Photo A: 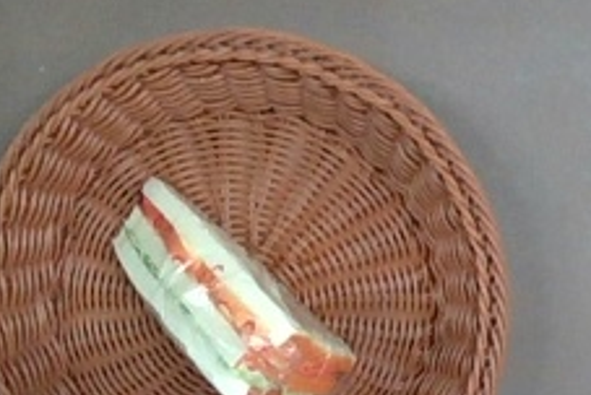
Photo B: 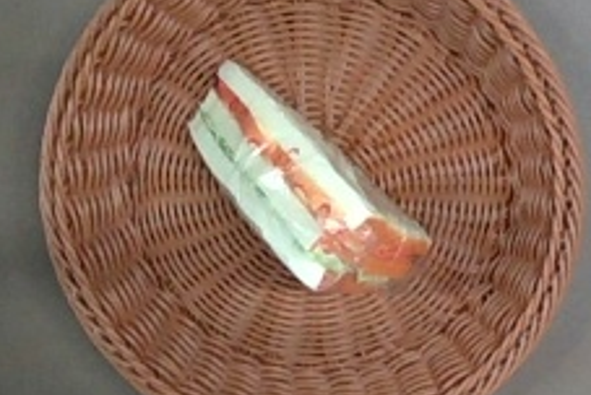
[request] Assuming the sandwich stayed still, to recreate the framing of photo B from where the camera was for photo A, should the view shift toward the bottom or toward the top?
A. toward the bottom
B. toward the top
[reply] A. toward the bottom
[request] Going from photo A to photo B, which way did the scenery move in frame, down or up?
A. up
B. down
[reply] A. up
